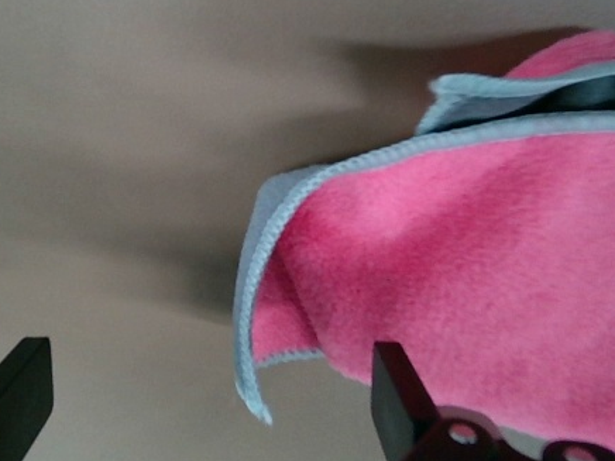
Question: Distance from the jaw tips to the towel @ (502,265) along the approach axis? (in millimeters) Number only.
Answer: 5

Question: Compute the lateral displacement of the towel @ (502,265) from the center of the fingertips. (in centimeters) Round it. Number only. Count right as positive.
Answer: 9

